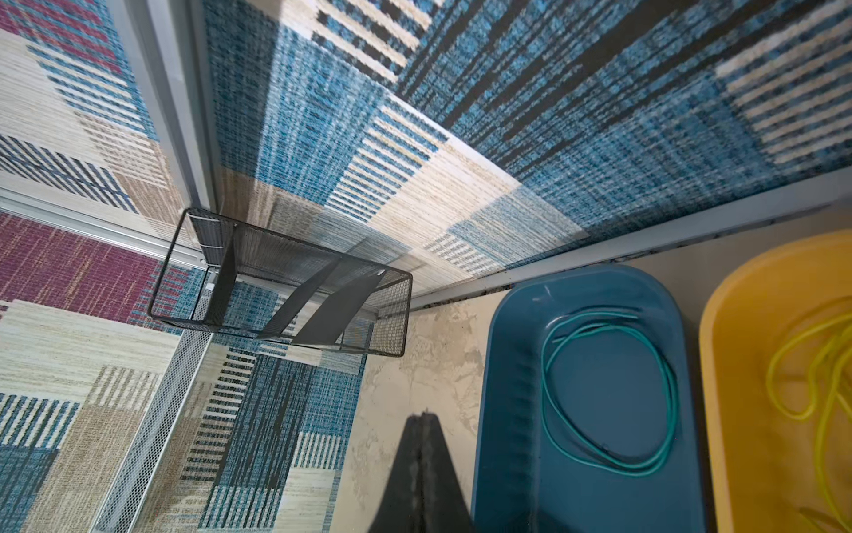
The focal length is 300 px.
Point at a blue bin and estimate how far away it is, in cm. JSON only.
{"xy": [537, 491], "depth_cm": 28.1}
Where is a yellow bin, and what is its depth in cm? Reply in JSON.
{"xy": [761, 504], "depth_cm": 14.8}
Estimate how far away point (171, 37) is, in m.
0.154
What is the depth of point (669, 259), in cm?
25.4
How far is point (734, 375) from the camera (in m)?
0.163
